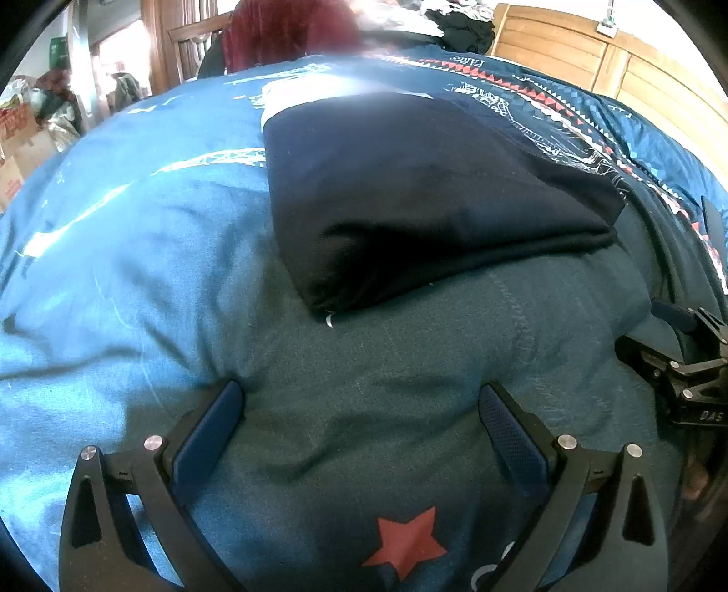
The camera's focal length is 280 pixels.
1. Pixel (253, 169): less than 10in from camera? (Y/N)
Y
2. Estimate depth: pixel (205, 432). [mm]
71mm
